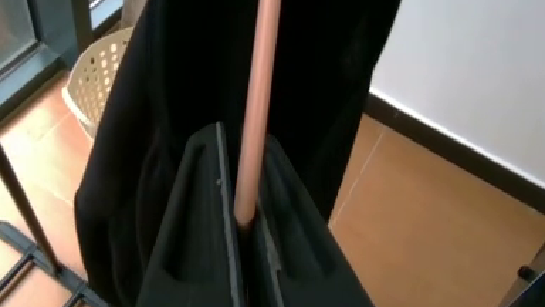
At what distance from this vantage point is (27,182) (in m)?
1.209

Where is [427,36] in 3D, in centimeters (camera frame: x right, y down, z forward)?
(41.5, -32.0, 135.2)

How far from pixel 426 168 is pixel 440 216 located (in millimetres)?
167

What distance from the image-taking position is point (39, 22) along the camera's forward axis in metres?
1.312

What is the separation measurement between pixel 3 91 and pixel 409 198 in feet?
4.165

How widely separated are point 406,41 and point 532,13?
30.5 centimetres

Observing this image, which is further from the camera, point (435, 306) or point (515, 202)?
point (515, 202)

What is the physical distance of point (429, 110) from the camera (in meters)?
1.523

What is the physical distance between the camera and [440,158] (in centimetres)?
159.1

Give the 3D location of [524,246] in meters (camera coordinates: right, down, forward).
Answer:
(0.726, 0.274, 1.478)

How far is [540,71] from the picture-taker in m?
1.281

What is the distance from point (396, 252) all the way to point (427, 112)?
45.0 cm

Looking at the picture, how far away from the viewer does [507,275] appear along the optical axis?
1.405 metres

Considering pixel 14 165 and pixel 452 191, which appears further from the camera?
pixel 452 191

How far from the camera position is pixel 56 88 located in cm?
139.3

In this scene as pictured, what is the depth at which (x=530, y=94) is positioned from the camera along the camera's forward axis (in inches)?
52.57

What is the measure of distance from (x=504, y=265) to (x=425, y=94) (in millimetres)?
539

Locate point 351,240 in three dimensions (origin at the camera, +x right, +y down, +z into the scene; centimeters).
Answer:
(21.5, 24.8, 136.1)

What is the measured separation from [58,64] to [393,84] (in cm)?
106.0

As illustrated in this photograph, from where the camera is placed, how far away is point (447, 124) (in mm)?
1522

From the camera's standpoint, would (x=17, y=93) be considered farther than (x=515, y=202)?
No
